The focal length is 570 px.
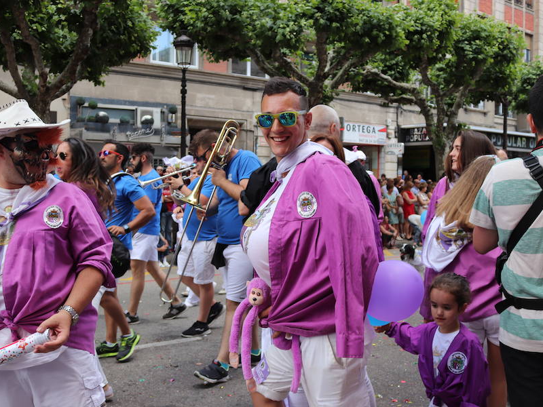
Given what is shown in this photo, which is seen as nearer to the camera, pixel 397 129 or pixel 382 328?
pixel 382 328

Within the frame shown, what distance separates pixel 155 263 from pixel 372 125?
70.7 ft

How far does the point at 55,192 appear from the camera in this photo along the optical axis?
102 inches

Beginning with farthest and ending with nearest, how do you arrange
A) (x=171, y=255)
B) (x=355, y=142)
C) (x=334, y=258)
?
(x=355, y=142) > (x=171, y=255) > (x=334, y=258)

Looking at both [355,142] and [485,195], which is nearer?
[485,195]

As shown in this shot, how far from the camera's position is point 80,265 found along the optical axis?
2.58 meters

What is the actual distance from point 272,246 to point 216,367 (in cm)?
262

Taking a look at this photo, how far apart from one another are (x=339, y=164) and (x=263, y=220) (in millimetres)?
460

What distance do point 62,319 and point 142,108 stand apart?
17655 millimetres

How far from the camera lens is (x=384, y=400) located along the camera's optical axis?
4.50m

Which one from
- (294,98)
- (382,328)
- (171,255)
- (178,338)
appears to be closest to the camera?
(294,98)

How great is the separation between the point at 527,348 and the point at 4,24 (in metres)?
10.1

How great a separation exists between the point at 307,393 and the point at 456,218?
172 cm

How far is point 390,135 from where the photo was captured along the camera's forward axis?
91.6ft

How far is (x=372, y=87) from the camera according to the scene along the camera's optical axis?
66.5 ft

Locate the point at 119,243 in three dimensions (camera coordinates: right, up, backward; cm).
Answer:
(-135, -35, -503)

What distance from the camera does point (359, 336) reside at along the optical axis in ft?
7.80

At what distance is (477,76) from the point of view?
755 inches

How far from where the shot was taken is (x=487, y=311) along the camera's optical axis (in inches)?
147

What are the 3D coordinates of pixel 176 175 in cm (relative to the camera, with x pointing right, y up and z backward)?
(-110, 33, -660)

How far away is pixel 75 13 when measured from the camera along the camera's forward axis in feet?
35.9

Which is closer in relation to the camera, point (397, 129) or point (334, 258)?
point (334, 258)

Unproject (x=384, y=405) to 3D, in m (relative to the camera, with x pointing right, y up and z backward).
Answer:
(0.87, -1.56, -4.38)
